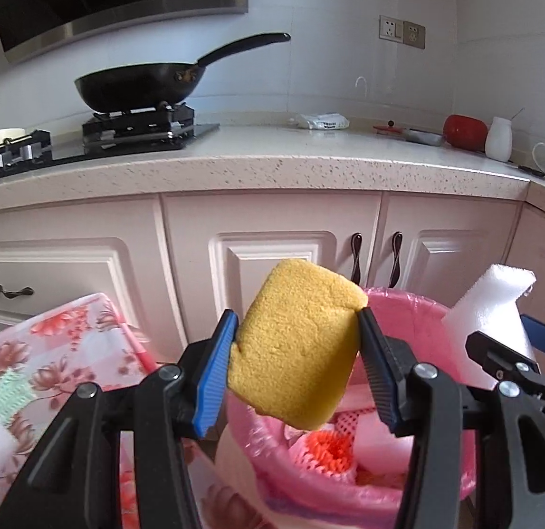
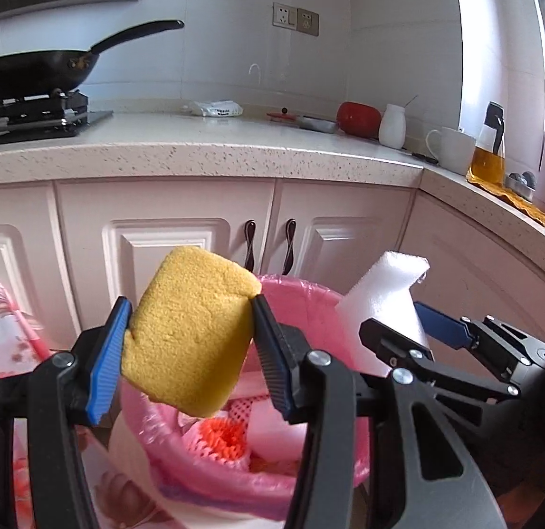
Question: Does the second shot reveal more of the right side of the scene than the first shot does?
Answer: Yes

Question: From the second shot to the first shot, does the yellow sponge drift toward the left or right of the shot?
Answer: Right

